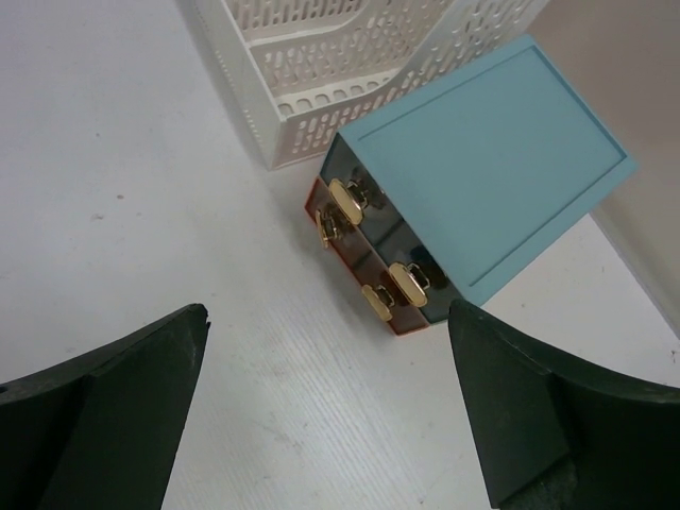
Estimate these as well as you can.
How wide must the gripper open to fit around the teal drawer box? No need to be exact.
16 centimeters.
I need the length of the teal drawer box. No need to be exact.
26 centimeters.
